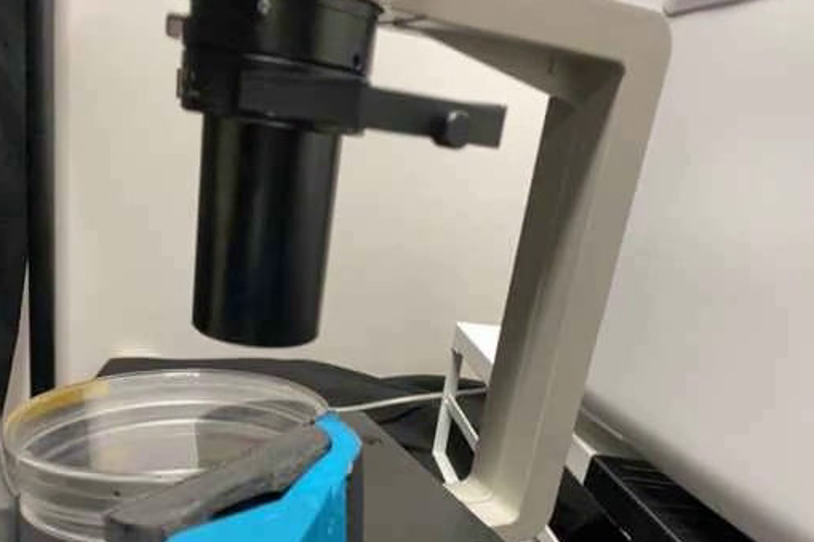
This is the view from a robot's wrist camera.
<question>In the real world, how wide is the black tube at [267, 175]? Tell me briefly.</question>
<answer>About 4.2 cm.</answer>
<question>How long would the black tube at [267, 175] be if I held it up to a ruler? Tell me briefly.</question>
<answer>6.9 cm end to end.</answer>
<question>What's the range from the camera to the black tube at [267, 175]? Answer in a sentence.</question>
<answer>It's 22.0 cm away.</answer>
